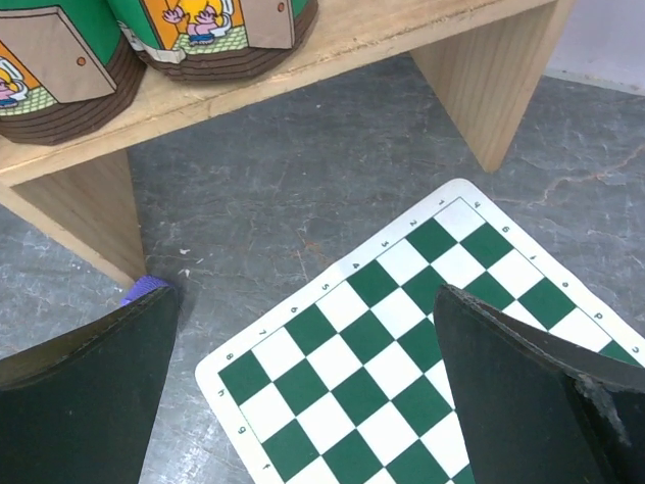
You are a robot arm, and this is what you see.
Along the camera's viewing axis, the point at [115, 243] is 40 cm out.
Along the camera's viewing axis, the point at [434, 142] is 49 cm out.
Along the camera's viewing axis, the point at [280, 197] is 48 cm out.
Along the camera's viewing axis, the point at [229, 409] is 39 cm out.
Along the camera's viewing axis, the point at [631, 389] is 6 cm out.
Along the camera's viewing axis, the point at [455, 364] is 13 cm out.
